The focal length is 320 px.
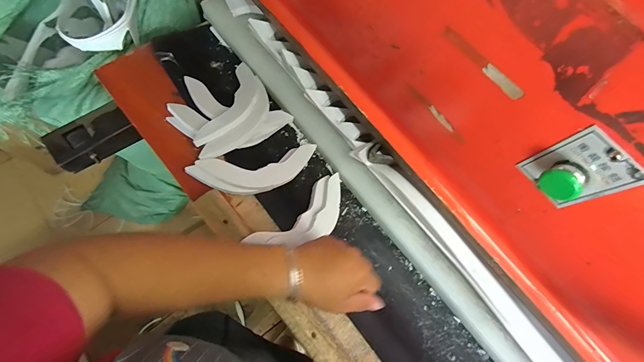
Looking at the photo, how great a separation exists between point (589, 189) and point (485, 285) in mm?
221

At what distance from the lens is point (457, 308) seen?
1.594 ft

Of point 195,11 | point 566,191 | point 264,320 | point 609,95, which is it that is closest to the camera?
point 609,95

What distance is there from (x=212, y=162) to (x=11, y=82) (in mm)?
361

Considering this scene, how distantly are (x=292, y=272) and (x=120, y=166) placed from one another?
1.270 metres

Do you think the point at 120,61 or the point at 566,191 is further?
the point at 120,61

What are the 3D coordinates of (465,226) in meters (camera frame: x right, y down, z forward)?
(0.206, 0.065, 0.454)

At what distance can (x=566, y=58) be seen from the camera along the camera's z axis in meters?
0.245

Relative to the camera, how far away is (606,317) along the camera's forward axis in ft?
1.403

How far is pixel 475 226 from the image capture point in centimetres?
45.0

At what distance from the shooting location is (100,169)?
1.450 metres

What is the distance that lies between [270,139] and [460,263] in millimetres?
370

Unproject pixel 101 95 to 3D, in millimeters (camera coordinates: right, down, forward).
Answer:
(-460, -179, 657)

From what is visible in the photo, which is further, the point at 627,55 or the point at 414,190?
the point at 414,190

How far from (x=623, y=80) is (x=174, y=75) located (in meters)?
0.579

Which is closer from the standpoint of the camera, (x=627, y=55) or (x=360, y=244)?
(x=627, y=55)

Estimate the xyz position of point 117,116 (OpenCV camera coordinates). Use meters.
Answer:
(-0.349, -0.110, 0.538)

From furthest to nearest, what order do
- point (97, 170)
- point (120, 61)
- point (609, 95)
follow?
1. point (97, 170)
2. point (120, 61)
3. point (609, 95)

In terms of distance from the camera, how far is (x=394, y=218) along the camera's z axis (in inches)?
20.28

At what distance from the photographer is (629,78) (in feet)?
0.724

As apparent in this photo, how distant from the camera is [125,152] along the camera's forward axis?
83.4 cm

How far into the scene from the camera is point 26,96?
51.6 cm

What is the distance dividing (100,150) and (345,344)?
512 millimetres
